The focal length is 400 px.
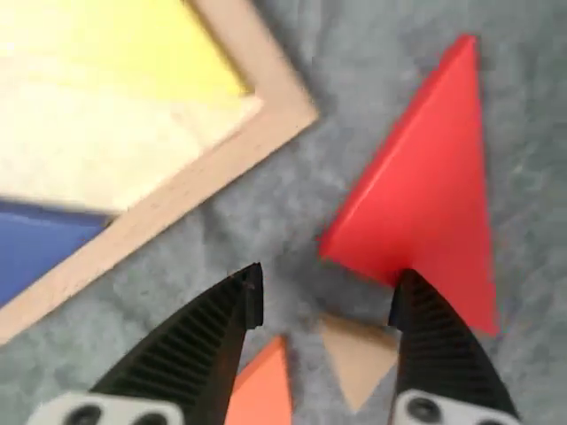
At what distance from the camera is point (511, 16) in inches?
4.11

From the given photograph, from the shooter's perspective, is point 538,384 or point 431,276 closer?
point 431,276

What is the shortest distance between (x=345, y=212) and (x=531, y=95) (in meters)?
0.061

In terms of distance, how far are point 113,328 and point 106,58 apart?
0.286 ft

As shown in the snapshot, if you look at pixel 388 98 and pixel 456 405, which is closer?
pixel 456 405

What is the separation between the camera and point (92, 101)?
0.107m

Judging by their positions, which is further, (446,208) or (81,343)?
(81,343)

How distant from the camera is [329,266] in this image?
0.432ft

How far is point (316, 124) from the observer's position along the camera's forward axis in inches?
4.46

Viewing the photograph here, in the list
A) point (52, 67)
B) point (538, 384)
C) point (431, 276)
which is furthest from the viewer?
point (538, 384)

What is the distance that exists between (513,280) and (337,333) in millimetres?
62

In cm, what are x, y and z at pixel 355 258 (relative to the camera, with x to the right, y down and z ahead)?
(2.0, 1.4, 12.4)

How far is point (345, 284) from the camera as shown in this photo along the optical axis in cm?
13.5

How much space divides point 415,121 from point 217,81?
53 millimetres

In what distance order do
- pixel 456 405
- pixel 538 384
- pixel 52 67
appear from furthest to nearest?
pixel 538 384, pixel 52 67, pixel 456 405

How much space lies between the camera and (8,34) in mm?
99

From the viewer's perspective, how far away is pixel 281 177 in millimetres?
119

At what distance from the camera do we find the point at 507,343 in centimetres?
14.6

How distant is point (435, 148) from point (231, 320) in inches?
2.82

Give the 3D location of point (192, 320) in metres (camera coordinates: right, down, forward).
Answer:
(-0.024, 0.026, 0.098)

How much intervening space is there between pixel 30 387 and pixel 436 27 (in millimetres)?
179

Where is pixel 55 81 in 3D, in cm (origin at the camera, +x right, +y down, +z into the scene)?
(-6.1, -3.4, 10.4)

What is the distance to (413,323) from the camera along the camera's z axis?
0.326 feet
